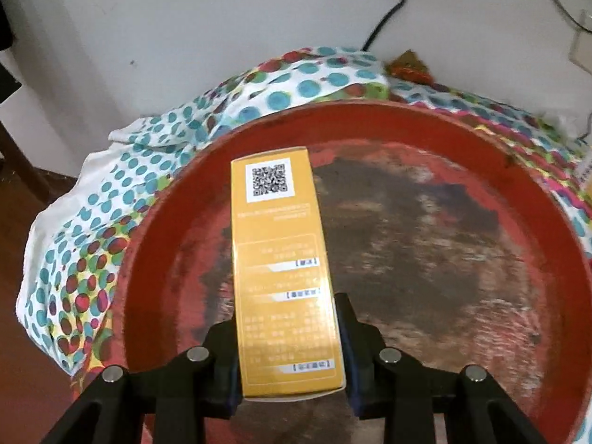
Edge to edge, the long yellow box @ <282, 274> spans 0.03 m.
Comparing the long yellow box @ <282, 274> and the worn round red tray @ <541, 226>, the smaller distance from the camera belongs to the long yellow box.
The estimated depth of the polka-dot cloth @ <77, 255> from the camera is 0.31 m.
